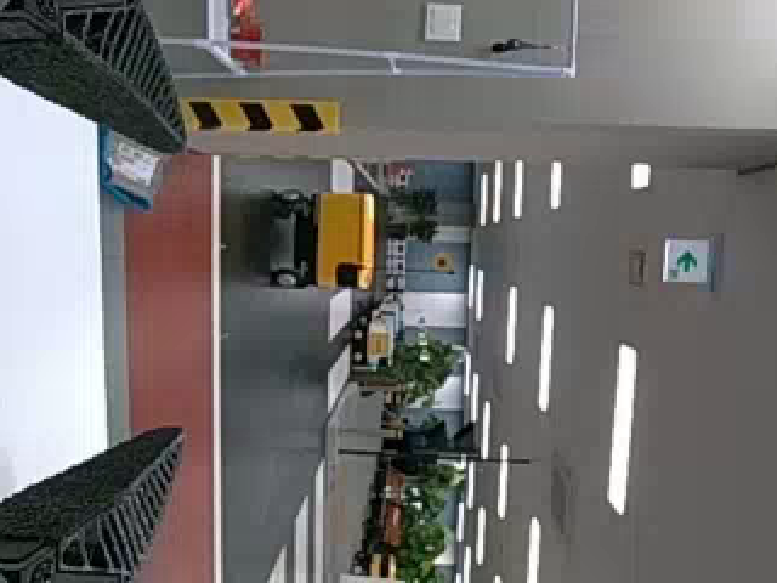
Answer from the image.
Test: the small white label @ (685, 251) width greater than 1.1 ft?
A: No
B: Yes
A

